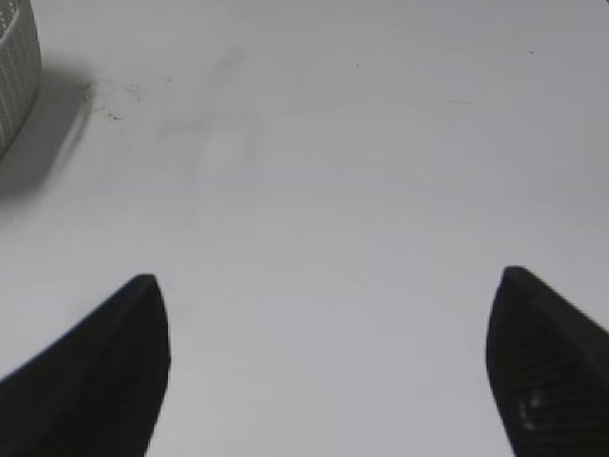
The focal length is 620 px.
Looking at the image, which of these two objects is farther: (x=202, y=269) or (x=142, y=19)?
(x=142, y=19)

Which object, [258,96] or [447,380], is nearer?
[447,380]

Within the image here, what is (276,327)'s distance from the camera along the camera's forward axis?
1.137ft

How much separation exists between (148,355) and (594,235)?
0.335 meters

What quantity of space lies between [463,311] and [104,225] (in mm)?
223

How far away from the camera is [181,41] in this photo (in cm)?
50.5

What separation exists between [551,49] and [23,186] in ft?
1.318

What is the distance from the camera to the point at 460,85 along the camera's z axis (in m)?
0.461

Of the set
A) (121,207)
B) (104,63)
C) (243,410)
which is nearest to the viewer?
(243,410)

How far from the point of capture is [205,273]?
0.370 metres

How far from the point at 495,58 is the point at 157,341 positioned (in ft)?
1.418

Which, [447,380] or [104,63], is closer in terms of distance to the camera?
[447,380]

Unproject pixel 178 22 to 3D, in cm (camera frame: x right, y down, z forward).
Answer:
(-10.5, -17.4, 52.1)

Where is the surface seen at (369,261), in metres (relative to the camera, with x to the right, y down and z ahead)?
(0.039, 0.020, 0.370)

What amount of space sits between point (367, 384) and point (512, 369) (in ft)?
0.733

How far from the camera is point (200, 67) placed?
1.589ft

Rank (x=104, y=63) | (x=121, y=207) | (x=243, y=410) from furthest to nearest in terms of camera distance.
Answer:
(x=104, y=63)
(x=121, y=207)
(x=243, y=410)

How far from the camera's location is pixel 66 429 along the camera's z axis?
0.266 feet

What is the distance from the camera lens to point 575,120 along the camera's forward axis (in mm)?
434

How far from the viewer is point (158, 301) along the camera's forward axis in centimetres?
11.6

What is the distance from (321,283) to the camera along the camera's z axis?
36.2cm

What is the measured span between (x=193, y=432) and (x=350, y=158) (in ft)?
0.659

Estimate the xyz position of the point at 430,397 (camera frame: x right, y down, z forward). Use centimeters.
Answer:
(6.4, 8.6, 32.1)
